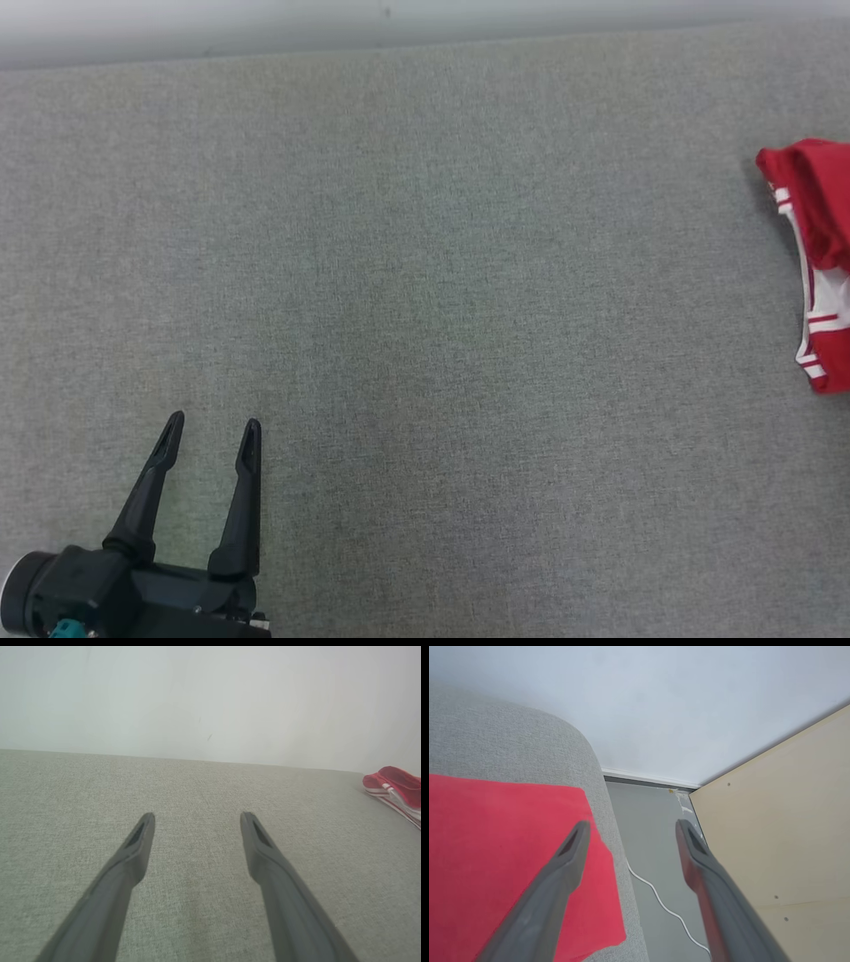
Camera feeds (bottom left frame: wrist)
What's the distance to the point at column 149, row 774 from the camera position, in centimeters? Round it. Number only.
29
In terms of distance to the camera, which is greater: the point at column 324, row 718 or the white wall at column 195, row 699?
point at column 324, row 718
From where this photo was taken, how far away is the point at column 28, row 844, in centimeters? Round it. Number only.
15
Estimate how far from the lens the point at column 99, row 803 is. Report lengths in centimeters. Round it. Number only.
21
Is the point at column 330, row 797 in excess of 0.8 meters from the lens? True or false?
false
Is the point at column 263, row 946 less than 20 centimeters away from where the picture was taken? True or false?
true
